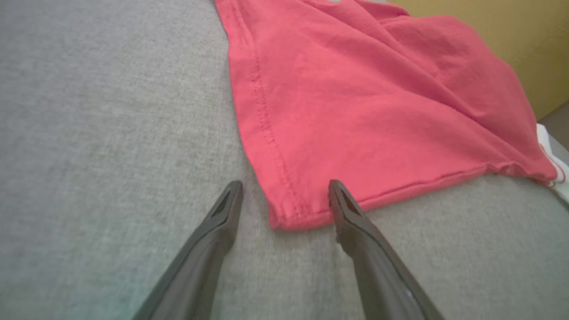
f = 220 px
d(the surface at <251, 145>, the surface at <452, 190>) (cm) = 14
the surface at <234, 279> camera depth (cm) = 8
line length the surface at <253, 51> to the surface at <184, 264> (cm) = 13
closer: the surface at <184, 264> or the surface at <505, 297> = surface at <184, 264>
